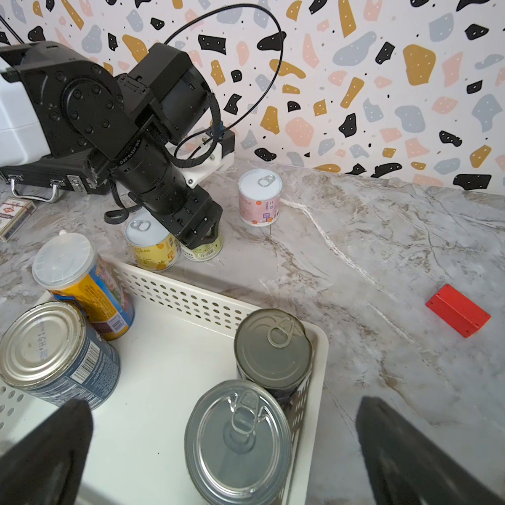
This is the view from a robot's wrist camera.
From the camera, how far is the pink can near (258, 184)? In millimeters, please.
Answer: 486
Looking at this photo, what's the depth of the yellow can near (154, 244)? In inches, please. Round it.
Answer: 17
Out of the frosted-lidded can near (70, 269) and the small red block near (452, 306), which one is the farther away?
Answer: small red block
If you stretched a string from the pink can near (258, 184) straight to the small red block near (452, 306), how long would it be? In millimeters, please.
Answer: 317
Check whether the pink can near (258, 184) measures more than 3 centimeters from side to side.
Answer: yes
